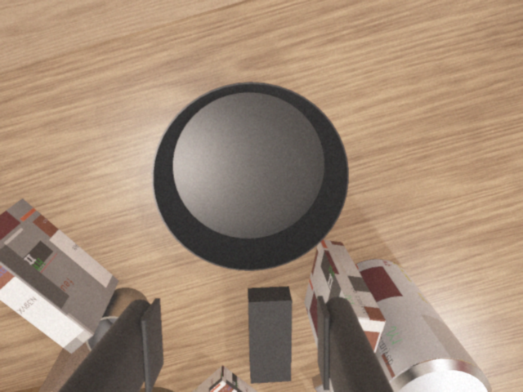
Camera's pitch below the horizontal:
70 deg
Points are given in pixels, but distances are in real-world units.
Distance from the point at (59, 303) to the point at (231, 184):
13.5 cm
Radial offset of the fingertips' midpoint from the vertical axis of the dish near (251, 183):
1.1 cm
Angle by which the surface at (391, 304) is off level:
90 deg
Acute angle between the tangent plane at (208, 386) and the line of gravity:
1 deg
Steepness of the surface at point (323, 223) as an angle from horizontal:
79 deg
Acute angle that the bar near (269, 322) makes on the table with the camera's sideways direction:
89 deg
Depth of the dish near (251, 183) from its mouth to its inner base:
3.3 cm
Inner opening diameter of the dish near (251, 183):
12.4 cm
